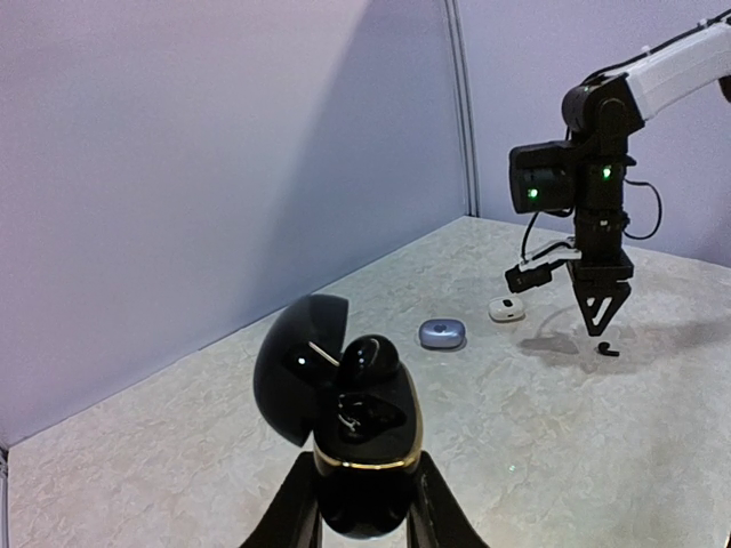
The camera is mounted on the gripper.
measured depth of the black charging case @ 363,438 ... 7.1 cm.
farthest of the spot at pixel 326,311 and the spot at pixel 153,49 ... The spot at pixel 153,49.
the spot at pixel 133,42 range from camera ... 42.9 cm.
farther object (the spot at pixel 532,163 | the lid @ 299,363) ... The spot at pixel 532,163.
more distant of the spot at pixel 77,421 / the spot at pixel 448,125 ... The spot at pixel 448,125.
